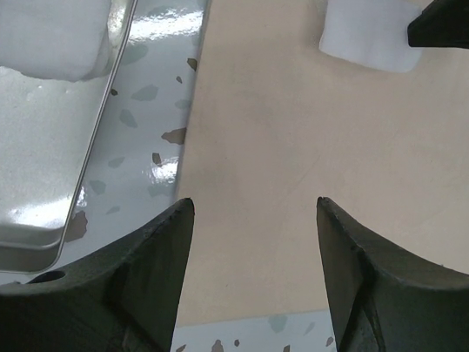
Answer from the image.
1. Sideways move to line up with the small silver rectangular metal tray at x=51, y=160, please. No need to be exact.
left 13 cm
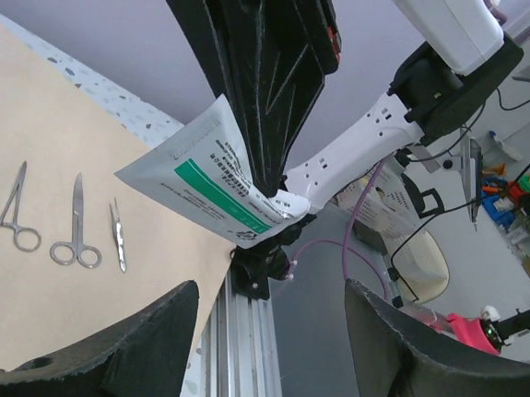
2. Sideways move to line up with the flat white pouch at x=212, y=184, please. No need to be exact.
left 2 cm
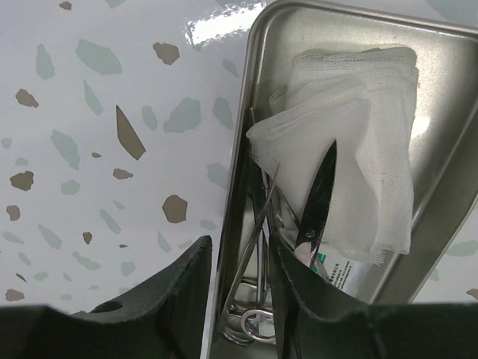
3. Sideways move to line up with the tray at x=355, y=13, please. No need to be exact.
right 4 cm
